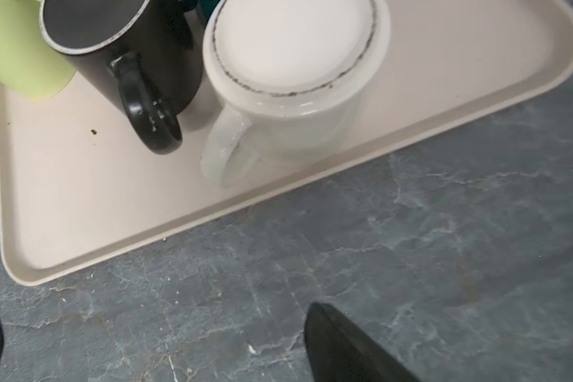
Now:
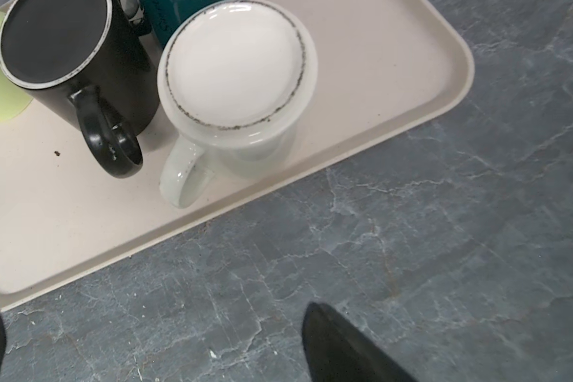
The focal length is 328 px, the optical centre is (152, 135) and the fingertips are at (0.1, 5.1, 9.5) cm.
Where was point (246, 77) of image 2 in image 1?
[305, 40]
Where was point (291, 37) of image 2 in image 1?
out of view
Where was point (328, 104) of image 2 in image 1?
[396, 83]
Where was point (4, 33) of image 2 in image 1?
out of view
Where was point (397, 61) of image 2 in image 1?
[482, 36]
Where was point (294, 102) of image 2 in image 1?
[361, 66]
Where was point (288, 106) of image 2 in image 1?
[354, 71]
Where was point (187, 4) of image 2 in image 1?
out of view
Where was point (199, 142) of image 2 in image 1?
[247, 112]
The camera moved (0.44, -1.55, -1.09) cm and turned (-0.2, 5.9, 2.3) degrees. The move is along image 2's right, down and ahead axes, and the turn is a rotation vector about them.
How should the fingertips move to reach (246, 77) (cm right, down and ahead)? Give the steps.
Same point in image 1: (305, 40)
Lens distortion: small
Without the rotation = (305, 40) rotated by (0.2, -5.9, -2.3) degrees = (262, 37)
Shift in y = 37 - 77 = -40 px
Pixels from centre = 37 - 135 = -98 px
Depth = (focal length · move down - pixels from centre · move ahead) / shift = (328 · (-1.55) - (-98) · (-1.09)) / (-40) = (-508.4 - 106.82) / (-40) = -615.22 / (-40) = 15.4 cm
Right of the camera ≈ 4.4 cm
Down from the camera ≈ -2.5 cm
From the fingertips = (right, down, depth) - fingertips = (4.4, -2.5, 15.4) - (0.1, 5.1, 9.5) = (4.3, -7.6, 5.9) cm
Between the fingers? no
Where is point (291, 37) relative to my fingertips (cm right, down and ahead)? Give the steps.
Same point in image 1: out of view, so can't triangulate
Depth by eye ≈ 16.2 cm
Right of the camera ≈ 6.9 cm
Down from the camera ≈ -4.5 cm
From the fingertips = (right, down, depth) - fingertips = (6.9, -4.5, 16.2) - (0.1, 5.1, 9.5) = (6.8, -9.6, 6.7) cm
Between the fingers? no
